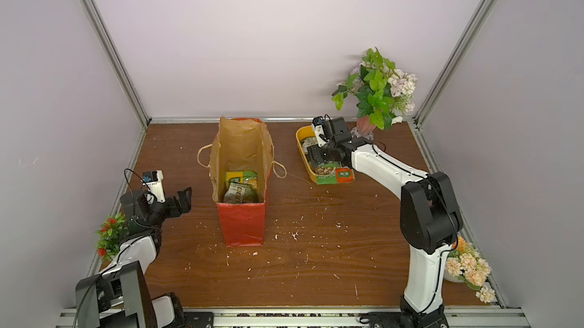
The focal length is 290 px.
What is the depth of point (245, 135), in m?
0.94
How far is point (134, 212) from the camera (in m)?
0.68
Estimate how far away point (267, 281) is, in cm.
83.1
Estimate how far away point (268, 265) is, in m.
0.85
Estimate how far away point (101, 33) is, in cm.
93.9
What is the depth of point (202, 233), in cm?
93.2
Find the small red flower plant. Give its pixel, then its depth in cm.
(113, 230), 75.7 cm
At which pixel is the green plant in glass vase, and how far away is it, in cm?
(377, 85), 88.8 cm
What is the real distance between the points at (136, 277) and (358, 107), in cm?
77.7
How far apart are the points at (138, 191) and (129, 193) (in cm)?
2.0
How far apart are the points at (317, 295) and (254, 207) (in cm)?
32.6
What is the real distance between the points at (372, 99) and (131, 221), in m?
0.73
